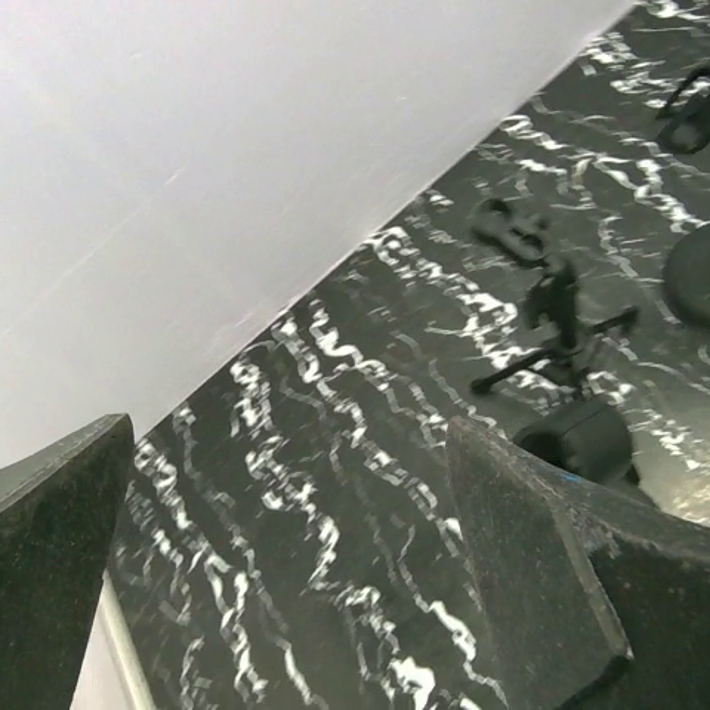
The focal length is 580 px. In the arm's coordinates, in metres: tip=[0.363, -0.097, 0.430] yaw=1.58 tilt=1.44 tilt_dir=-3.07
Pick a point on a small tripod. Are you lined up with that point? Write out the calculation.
Small tripod: at (515, 235)
Going straight down, the gripper lands at: (508, 624)
Gap right in the image ≈ 0.071 m
Gap up in the image ≈ 0.206 m
Image right, in the arm's axes = (cos(yaw), sin(yaw)) = (cos(1.58), sin(1.58)) = (-0.009, 1.000)
Image up, in the arm's axes = (-sin(yaw), cos(yaw)) = (-1.000, -0.009)
Move = gap right × image right + gap up × image up = 0.071 × (-0.009, 1.000) + 0.206 × (-1.000, -0.009) = (-0.207, 0.069) m
Goal = tip + move = (0.363, -0.097) + (-0.207, 0.069) = (0.156, -0.028) m
Distance to move = √((-0.207)² + 0.069²) = 0.218 m
Lined up (within 0.02 m)? 0.218 ≥ 0.02, so no
